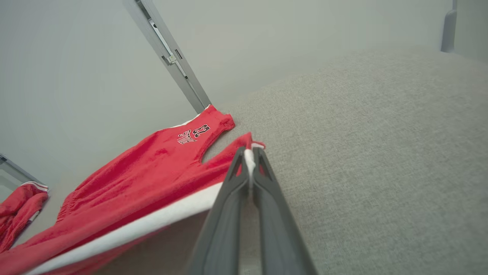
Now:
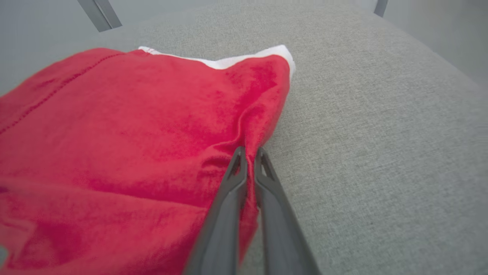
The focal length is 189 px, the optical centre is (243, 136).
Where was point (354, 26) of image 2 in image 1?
[434, 73]
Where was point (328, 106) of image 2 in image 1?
[434, 155]
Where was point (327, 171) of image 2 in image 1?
[452, 218]
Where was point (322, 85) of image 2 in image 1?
[421, 136]
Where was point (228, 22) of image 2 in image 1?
[308, 91]
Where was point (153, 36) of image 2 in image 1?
[250, 112]
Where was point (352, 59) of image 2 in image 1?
[443, 106]
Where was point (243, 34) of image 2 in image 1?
[325, 99]
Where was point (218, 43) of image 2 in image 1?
[305, 110]
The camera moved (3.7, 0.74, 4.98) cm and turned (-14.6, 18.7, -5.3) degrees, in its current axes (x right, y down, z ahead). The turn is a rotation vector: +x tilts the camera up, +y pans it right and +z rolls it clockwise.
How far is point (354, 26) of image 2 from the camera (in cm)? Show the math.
Match in image 1: (434, 73)
Lens distortion: too large to triangulate
Estimated depth: about 22.9 cm
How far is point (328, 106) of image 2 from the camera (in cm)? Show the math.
Match in image 1: (434, 155)
Lens distortion: too large to triangulate
Estimated depth: about 15.4 cm
